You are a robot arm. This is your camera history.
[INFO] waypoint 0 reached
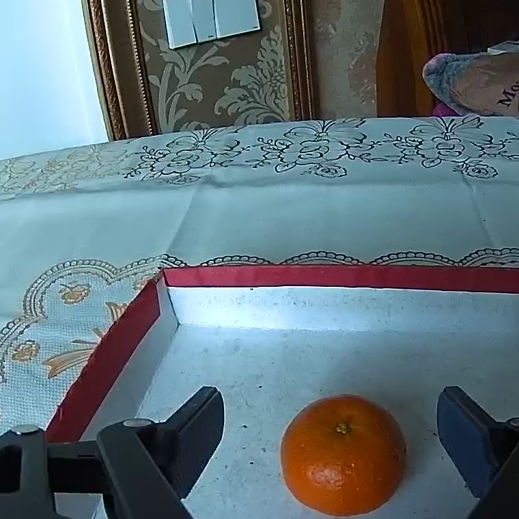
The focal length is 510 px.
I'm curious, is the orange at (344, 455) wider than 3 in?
no
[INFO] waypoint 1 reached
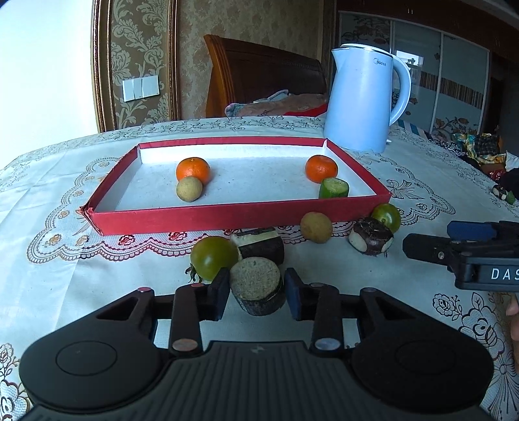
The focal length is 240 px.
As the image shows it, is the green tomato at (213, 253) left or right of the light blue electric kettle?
left
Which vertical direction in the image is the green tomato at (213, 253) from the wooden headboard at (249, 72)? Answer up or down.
down
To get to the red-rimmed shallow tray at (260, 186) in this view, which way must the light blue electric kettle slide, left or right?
left
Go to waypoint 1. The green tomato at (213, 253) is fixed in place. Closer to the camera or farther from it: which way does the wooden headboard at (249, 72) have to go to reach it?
closer
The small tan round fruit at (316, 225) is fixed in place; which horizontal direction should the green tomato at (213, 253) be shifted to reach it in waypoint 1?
right
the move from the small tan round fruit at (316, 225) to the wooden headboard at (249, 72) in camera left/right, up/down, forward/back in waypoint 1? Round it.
4 in to the left; 34 in up; 42 in forward
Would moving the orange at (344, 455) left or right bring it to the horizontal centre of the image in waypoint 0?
left
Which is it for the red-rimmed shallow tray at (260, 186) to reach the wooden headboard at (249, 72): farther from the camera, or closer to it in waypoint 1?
farther
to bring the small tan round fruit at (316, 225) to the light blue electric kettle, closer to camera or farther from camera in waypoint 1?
farther
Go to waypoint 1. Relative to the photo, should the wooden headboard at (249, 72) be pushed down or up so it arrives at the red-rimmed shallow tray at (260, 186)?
down
